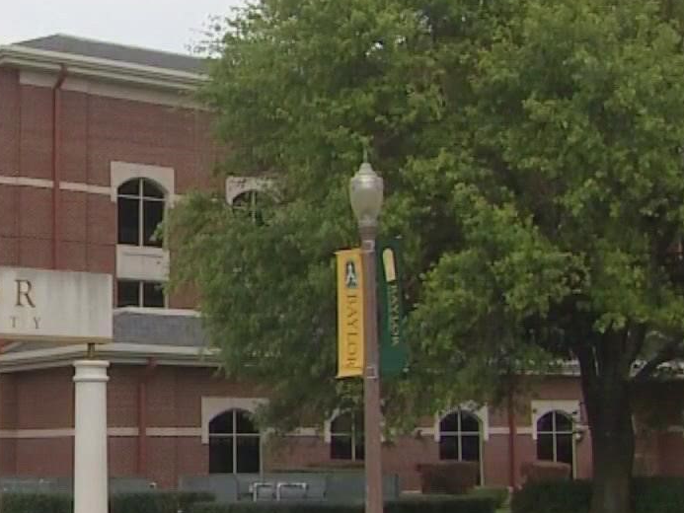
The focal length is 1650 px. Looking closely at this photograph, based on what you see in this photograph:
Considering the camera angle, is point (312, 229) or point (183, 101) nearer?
point (312, 229)

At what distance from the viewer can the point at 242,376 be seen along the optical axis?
28.8m

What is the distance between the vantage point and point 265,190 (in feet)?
91.5

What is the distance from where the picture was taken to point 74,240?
41.6 metres

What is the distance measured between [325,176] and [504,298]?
3.60 meters

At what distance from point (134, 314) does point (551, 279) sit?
57.4ft

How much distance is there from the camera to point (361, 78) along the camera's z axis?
82.9 ft

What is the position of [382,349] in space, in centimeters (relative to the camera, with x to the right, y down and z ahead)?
(45, 105, 1884)

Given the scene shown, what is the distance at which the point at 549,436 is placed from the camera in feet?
152

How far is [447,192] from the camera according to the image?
23820 mm

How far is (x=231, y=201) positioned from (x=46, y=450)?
986 centimetres

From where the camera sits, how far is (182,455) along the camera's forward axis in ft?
122

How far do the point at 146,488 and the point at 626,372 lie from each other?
9.12 m

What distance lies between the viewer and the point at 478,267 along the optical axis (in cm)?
2281

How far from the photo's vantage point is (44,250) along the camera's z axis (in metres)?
41.3

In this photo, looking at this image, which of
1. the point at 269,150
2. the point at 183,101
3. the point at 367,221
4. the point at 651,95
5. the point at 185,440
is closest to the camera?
the point at 367,221

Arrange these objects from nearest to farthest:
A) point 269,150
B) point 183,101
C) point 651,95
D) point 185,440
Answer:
point 651,95, point 269,150, point 185,440, point 183,101

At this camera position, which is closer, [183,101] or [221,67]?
[221,67]

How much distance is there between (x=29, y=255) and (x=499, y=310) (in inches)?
788

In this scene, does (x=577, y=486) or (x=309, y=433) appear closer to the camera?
(x=577, y=486)

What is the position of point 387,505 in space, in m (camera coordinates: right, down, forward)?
(0.84, 4.69, 31.57)

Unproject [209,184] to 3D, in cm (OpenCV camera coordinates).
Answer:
(-317, -172, 3956)

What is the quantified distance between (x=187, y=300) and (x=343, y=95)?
18832 mm
